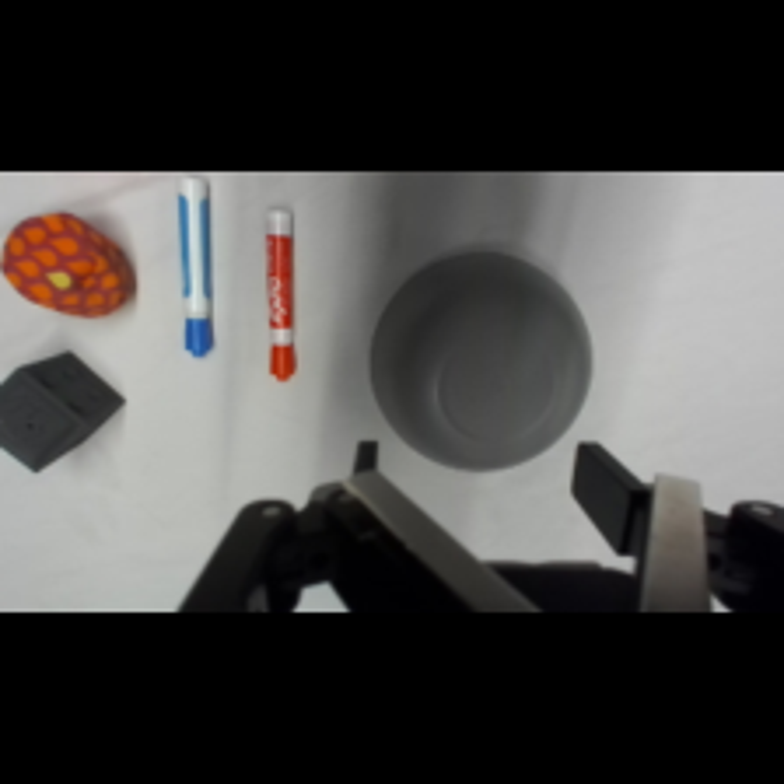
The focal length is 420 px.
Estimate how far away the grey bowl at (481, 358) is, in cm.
31.1
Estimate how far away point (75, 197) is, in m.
0.295
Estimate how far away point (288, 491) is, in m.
0.371
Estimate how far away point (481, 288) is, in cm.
28.5
